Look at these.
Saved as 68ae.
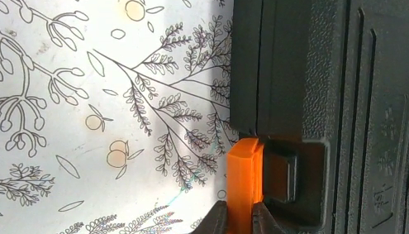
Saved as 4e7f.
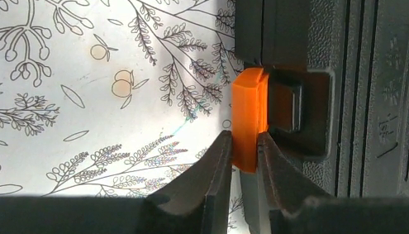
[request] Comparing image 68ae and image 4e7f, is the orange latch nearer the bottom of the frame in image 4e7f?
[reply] no
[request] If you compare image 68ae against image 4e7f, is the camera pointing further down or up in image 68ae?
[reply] up
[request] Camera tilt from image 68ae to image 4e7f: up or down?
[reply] down
